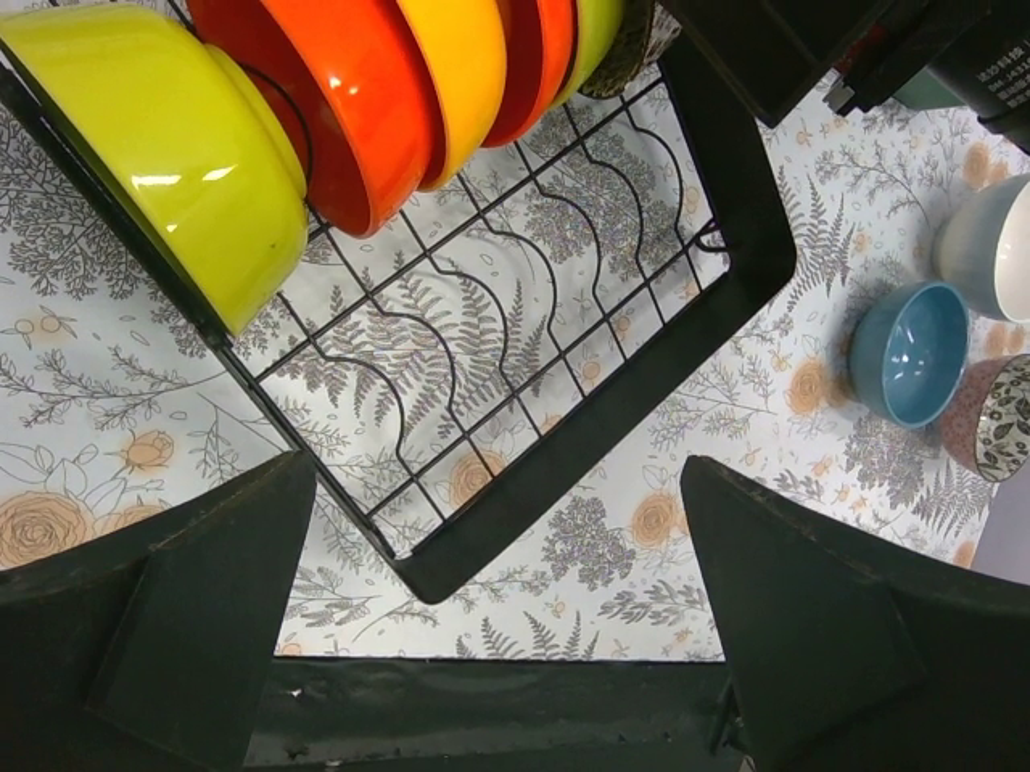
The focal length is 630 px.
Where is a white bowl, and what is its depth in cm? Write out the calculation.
Location: (982, 250)
Opposite edges: (981, 190), (981, 312)
Apparent size = 312 - 190 = 122 px
Physical size: about 9.7 cm
Distance = focal length * physical size / apparent size = 630 * 9.7 / 122 = 50.1 cm
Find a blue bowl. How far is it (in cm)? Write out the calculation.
Location: (910, 346)
Opposite edges: (886, 419), (932, 282)
Apparent size = sqrt((932 - 886)^2 + (419 - 282)^2) = 145 px
Physical size: about 11.5 cm
Distance = focal length * physical size / apparent size = 630 * 11.5 / 145 = 50.0 cm
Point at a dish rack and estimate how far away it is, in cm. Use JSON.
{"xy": [480, 393], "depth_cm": 36.3}
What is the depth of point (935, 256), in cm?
53.3
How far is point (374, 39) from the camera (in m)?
0.192
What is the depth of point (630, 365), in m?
0.394
